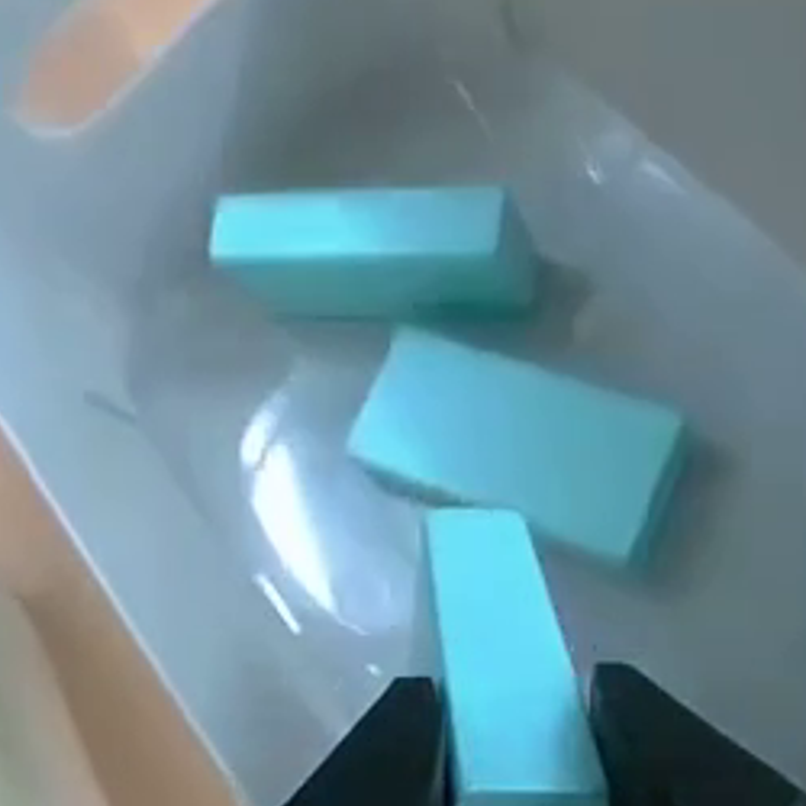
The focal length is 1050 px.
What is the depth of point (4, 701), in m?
0.240
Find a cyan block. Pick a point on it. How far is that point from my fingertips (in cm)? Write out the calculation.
Where the fingertips would meet: pixel (513, 716), depth: about 10.9 cm
Cyan block: pixel (343, 249), depth: about 19.9 cm
Forward = object depth - fingertip depth = 19.9 - 10.9 = 9.0 cm
Right of the fingertips: about -2.4 cm
Down from the fingertips: about -7.3 cm
Total distance = sqrt(forward^2 + right^2 + down^2) = sqrt(9.0^2 + (-2.4)^2 + (-7.3)^2) = 11.8 cm
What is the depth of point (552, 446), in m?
0.192
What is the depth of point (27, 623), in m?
0.245
